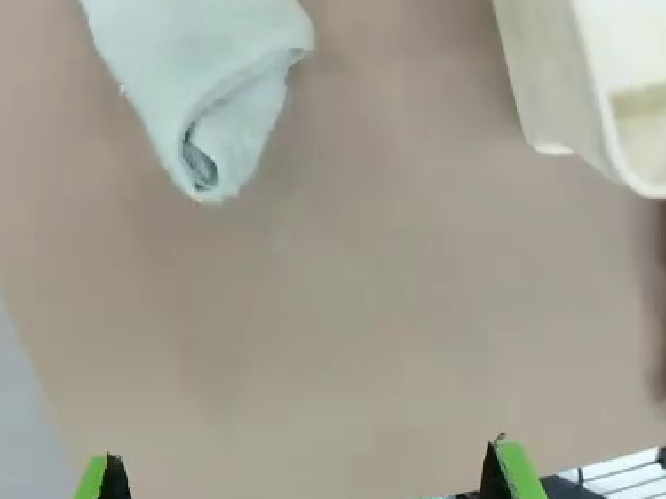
Relative to the camera, the spot at (643, 116) sits at a depth of 370 mm.
Looking at the spot at (430, 467) and the spot at (9, 217), what sits nearer the lens is the spot at (9, 217).
A string stretched from the spot at (503, 364) to the spot at (643, 116) would measure 204 mm.
The camera is separated from the spot at (581, 393) by 469 mm.
The camera is separated from the spot at (503, 364) by 458 mm.
In camera coordinates, the spot at (638, 283) has a depth of 435 mm.
